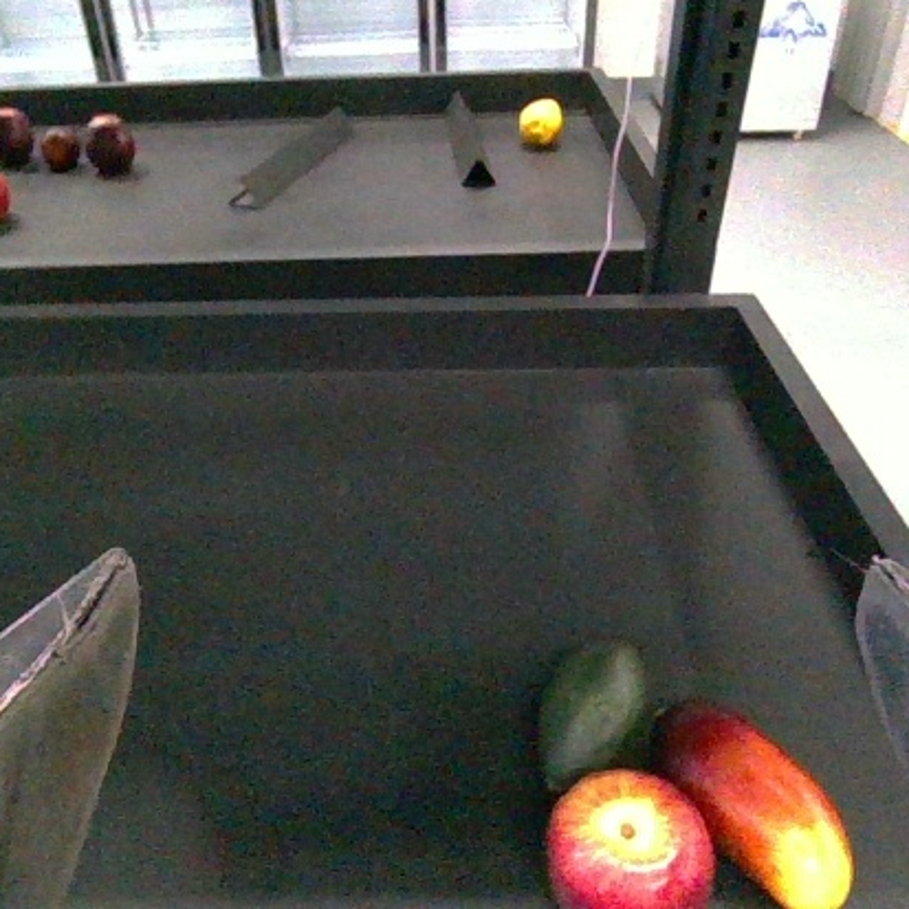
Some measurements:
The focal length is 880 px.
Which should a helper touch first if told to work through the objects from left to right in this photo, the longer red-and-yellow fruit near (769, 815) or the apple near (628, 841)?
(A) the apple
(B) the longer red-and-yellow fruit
A

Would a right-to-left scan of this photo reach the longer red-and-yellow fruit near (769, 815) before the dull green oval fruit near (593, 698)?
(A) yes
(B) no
A

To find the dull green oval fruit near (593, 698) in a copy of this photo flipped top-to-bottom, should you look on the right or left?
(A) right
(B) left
A

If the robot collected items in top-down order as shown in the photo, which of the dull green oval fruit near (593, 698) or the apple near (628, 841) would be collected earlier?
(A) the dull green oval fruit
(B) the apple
A

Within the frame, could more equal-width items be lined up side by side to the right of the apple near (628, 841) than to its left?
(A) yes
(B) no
B

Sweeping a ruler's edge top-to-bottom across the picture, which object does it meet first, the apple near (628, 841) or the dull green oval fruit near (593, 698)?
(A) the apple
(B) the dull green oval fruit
B

